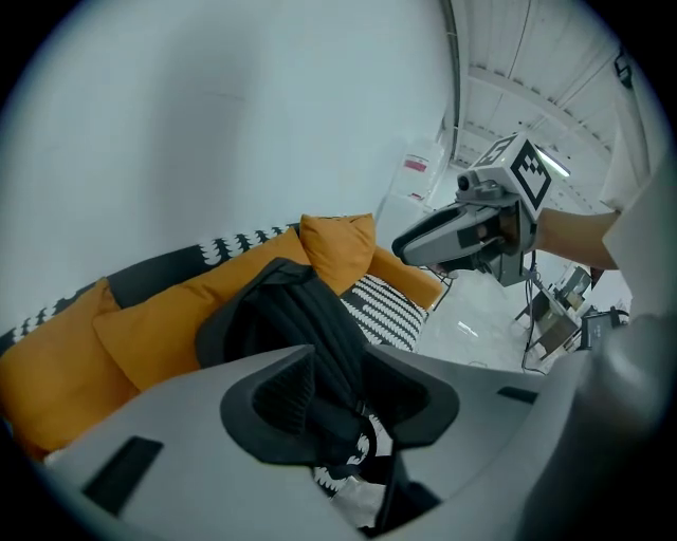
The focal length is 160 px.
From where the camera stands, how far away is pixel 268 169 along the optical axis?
0.43 m

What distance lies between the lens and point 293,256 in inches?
18.21

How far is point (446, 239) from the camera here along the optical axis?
0.14 meters

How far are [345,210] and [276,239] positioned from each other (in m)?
0.60

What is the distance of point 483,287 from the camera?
107.53 inches

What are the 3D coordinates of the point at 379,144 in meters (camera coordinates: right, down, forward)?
(0.252, -0.789, 0.839)

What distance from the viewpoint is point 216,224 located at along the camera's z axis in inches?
15.35

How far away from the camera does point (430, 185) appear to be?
113.9 cm

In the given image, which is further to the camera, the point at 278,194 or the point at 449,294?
the point at 449,294

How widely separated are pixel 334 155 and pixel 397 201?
80.9 centimetres

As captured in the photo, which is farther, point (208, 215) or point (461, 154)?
point (461, 154)

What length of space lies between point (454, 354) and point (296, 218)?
1.80m

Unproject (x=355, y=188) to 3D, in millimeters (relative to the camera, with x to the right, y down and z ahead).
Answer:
(102, -490, 904)

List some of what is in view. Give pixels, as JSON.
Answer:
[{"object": "backpack", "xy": [285, 317]}]

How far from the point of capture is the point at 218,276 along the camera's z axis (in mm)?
302

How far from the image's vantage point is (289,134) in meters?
0.41

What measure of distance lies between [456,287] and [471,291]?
0.46m

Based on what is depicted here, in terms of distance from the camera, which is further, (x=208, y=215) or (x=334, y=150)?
(x=334, y=150)
